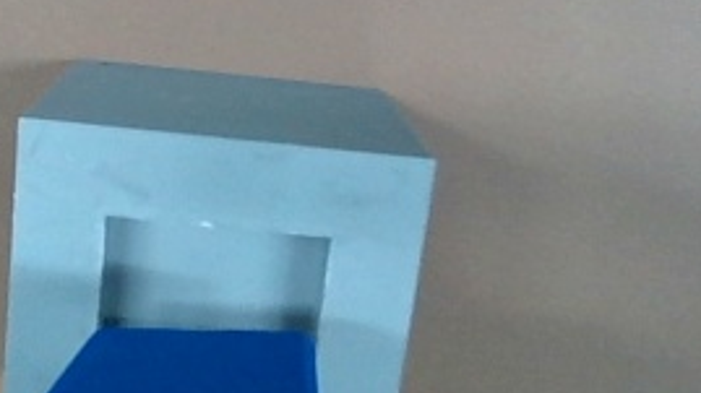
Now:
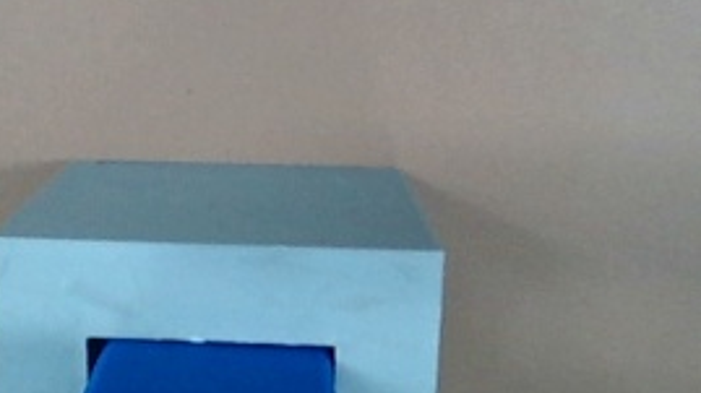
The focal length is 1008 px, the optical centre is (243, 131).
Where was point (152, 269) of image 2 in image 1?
[165, 149]
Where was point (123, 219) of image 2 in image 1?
[132, 106]
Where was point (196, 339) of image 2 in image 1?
[203, 213]
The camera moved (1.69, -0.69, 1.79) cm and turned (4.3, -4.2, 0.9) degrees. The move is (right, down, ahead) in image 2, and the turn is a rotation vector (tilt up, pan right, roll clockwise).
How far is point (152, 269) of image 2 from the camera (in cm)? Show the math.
Same point in image 1: (165, 149)
Lens distortion: small
With the camera's turn undone = (165, 149) rotated by (-4.3, 4.2, -0.9) degrees = (240, 225)
Parallax in x = 240 - 152 = 88 px
Pixels from centre = 240 - 243 = -3 px
Depth = (focal length * move right - pixels from centre * move ahead) / parallax = (1008 * 1.69 - (-3) * 1.79) / 88 = (1703.52 - (-5.37)) / 88 = 1708.89 / 88 = 19.4 cm
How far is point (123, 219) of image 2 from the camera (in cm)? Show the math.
Same point in image 1: (132, 106)
Lens distortion: small
With the camera's turn undone = (132, 106) rotated by (-4.3, 4.2, -0.9) degrees = (206, 183)
Parallax in x = 206 - 123 = 83 px
Pixels from centre = 206 - 243 = -37 px
Depth = (focal length * move right - pixels from centre * move ahead) / parallax = (1008 * 1.69 - (-37) * 1.79) / 83 = (1703.52 - (-66.23)) / 83 = 1769.75 / 83 = 21.3 cm
